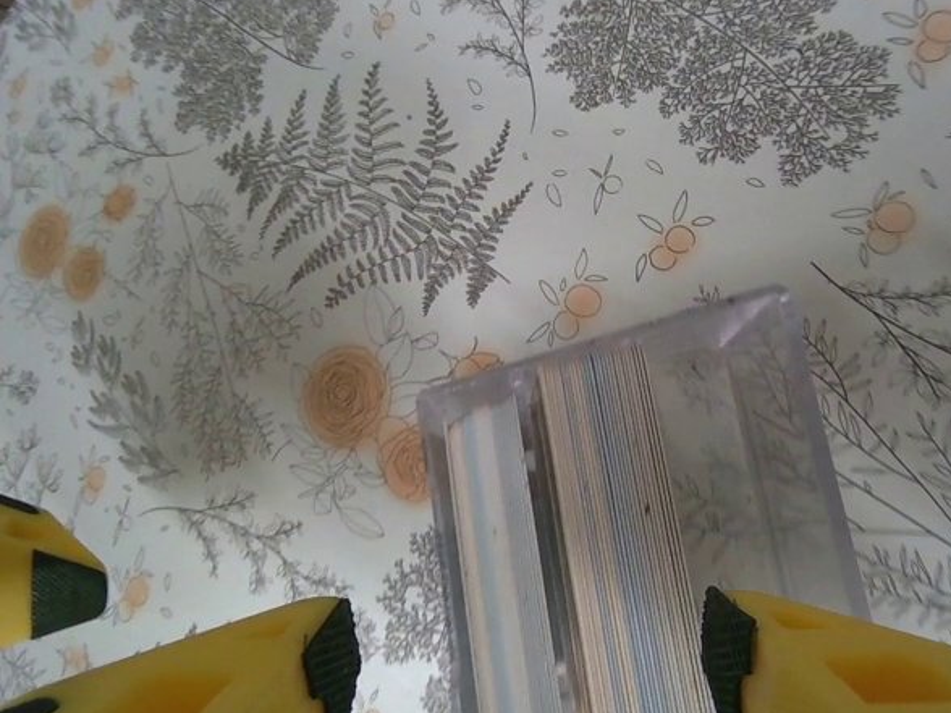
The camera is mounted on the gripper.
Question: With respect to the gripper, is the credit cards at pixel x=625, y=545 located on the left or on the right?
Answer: right

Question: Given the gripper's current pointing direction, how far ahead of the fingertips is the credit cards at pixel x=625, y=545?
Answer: 34 millimetres

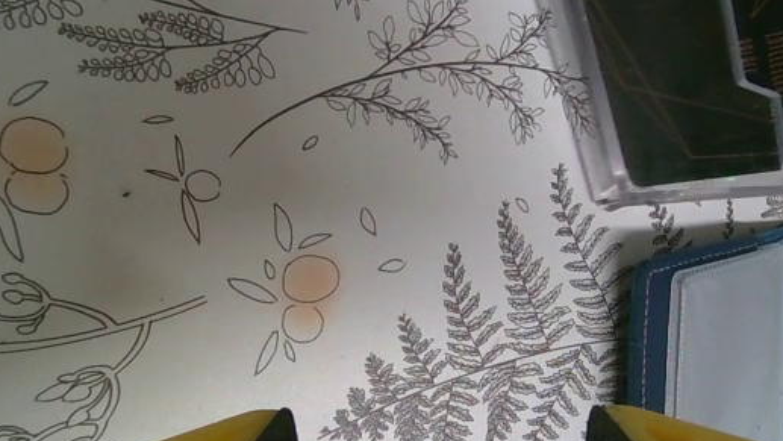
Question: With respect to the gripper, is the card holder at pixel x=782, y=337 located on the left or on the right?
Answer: right

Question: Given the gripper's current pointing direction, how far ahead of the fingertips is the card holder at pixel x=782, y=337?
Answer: 93 millimetres

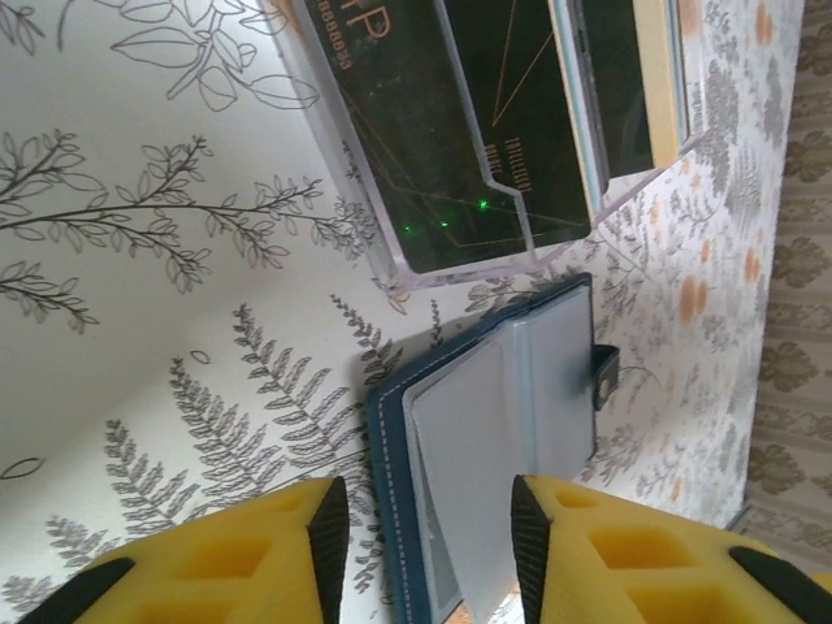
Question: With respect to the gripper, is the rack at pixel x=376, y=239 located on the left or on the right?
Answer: left

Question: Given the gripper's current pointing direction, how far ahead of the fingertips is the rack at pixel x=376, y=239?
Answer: 79 millimetres

